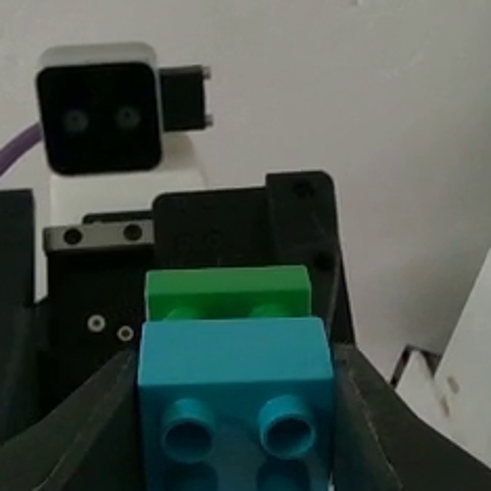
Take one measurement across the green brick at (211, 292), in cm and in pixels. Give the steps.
Actual size ≈ 3.2 cm
Edges: (144, 295), (309, 290)
Size in the image = √((309 - 144)² + (295 - 290)²) = 165 px
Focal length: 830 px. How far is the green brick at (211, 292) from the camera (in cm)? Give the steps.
Depth = focal length · actual size / size in the image = 830 · 3.2 / 165 = 16.1 cm
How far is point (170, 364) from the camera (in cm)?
13.4
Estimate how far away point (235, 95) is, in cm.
69.3
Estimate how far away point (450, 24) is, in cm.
68.0
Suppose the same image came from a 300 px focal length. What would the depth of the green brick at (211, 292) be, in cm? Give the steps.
Depth = focal length · actual size / size in the image = 300 · 3.2 / 165 = 5.8 cm
